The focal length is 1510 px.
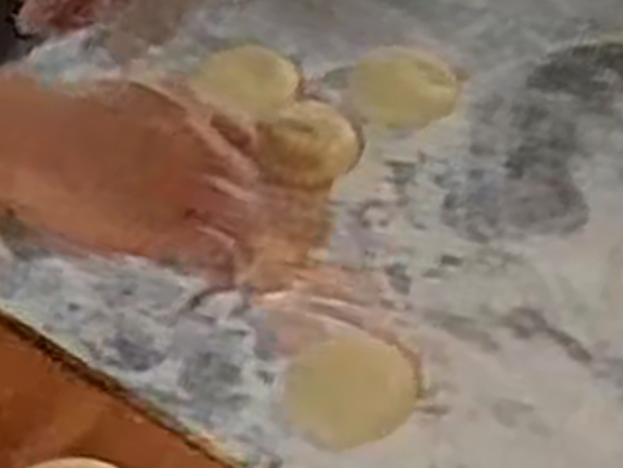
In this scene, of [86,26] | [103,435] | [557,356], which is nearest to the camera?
[103,435]

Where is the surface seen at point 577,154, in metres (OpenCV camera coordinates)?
(0.154, -0.046, 0.872)

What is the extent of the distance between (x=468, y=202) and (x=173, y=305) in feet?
0.590

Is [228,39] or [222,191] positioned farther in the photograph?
[228,39]

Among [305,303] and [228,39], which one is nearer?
[305,303]

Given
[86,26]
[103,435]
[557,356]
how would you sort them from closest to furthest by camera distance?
[103,435] < [557,356] < [86,26]

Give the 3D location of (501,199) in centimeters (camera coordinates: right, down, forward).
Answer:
(10.7, -2.0, 84.7)

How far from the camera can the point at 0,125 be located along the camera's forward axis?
68.1cm

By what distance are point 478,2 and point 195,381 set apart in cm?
35.0

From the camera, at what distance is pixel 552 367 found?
2.477 feet

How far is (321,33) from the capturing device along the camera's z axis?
3.082 feet

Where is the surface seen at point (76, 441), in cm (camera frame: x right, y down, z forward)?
(-10.6, 9.4, 68.5)

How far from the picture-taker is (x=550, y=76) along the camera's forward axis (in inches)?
36.37

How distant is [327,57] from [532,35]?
131 millimetres

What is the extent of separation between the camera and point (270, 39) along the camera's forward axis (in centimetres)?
93.2

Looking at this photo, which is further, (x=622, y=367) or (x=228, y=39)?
(x=228, y=39)

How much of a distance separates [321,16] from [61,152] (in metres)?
0.296

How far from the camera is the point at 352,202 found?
0.836 m

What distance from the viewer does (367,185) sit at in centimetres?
84.7

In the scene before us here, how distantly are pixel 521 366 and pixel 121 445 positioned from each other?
0.676 ft

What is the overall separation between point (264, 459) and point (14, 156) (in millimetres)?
179

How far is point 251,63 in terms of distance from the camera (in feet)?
2.989

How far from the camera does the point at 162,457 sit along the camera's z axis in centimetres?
68.4
